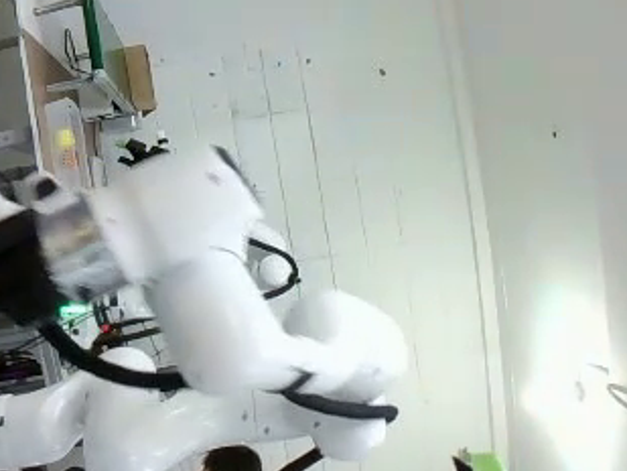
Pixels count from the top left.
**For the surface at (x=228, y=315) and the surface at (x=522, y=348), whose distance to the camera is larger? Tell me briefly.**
the surface at (x=522, y=348)

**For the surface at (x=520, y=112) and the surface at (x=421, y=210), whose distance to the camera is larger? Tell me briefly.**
the surface at (x=421, y=210)

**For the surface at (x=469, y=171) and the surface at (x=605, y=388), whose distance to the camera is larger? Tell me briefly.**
the surface at (x=469, y=171)

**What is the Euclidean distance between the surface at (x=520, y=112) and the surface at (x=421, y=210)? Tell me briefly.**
Roughly 79 centimeters in a straight line.

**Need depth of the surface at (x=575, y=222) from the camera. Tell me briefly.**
294 centimeters or so.

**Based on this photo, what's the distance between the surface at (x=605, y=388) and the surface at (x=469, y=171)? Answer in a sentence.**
They're about 143 centimeters apart.

